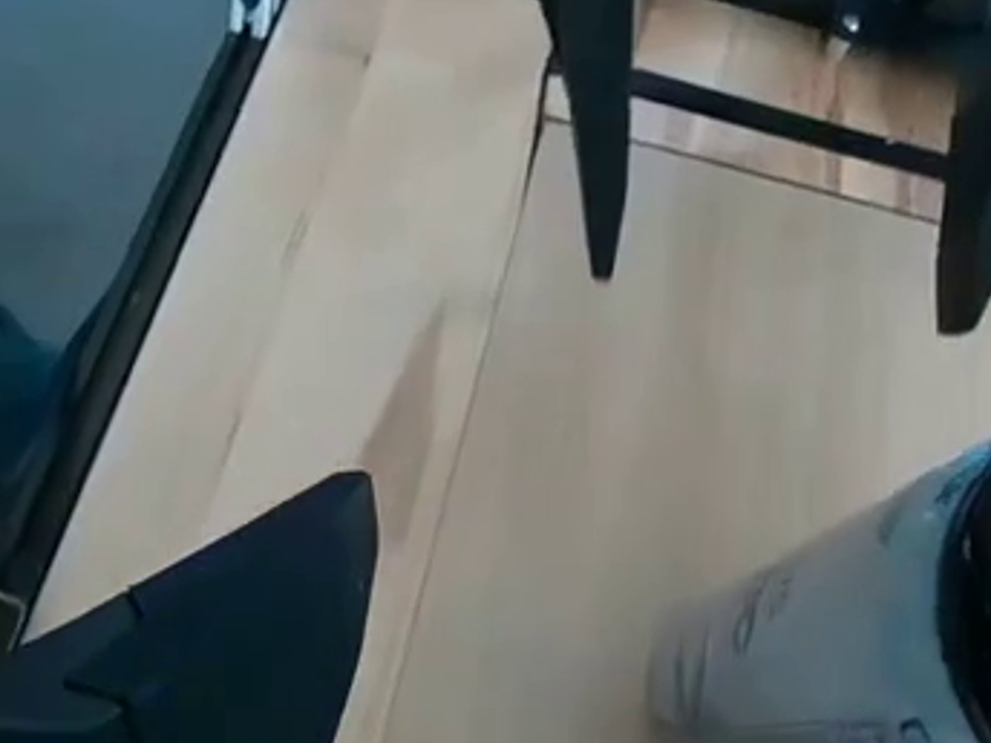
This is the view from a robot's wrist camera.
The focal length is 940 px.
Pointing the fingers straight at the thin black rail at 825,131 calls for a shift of 2 in right and 1 in up.
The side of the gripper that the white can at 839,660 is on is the right.
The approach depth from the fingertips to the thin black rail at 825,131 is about 8 in.
